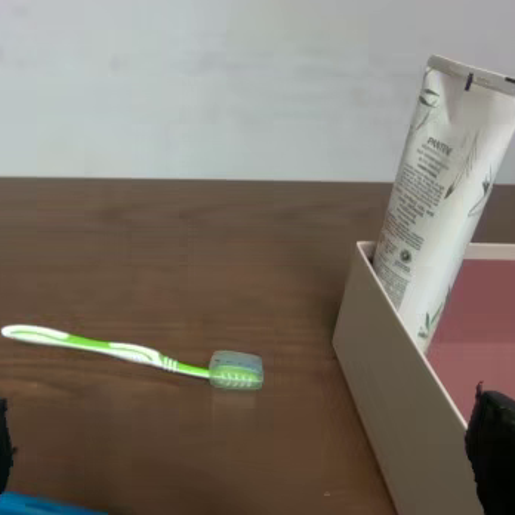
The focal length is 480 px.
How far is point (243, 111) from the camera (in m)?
0.582
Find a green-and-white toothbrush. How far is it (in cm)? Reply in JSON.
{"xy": [234, 373], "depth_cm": 31.9}
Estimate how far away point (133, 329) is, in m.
0.369
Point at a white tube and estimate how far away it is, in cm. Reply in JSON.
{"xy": [471, 99], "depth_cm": 23.9}
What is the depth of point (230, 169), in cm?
62.1
